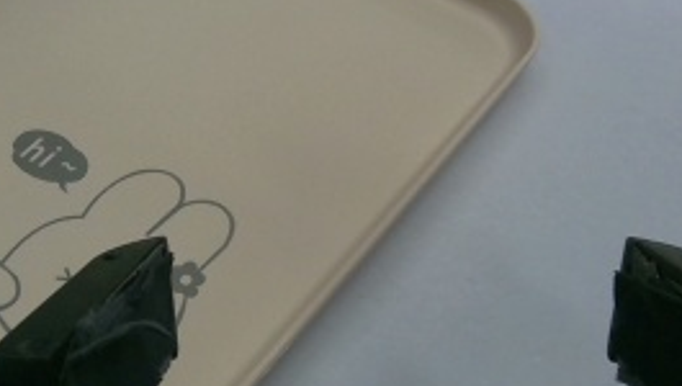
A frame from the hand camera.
Prompt: What's farther from the viewpoint: the spot at pixel (194, 70) or the spot at pixel (279, 376)? Answer in a sentence.
Response: That's the spot at pixel (194, 70).

Prompt: Depth estimate for the spot at pixel (662, 47), please. Tell me briefly.
Response: Close to 10.3 inches.

Prompt: I want to know how far the spot at pixel (194, 70) is from the spot at pixel (248, 39). Answer in a sentence.
Response: It's about 1.1 inches.

